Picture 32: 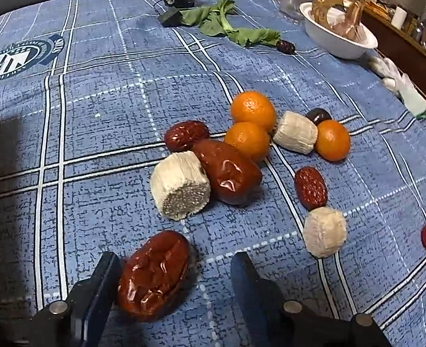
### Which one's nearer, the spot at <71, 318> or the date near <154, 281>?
The spot at <71, 318>

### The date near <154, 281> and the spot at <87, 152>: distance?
10.7 cm

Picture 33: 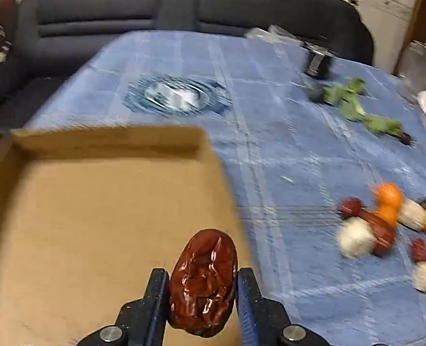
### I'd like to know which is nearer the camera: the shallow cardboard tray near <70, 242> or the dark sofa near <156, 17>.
The shallow cardboard tray

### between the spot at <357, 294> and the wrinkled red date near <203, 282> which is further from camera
The spot at <357, 294>

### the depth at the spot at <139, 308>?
8.7 cm

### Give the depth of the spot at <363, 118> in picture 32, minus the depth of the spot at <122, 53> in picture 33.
-27.8 cm

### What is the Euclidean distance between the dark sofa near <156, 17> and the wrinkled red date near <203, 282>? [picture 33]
136.0 cm

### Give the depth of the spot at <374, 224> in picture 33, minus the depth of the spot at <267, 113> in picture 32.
6.9 cm

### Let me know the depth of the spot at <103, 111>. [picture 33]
36.8 cm

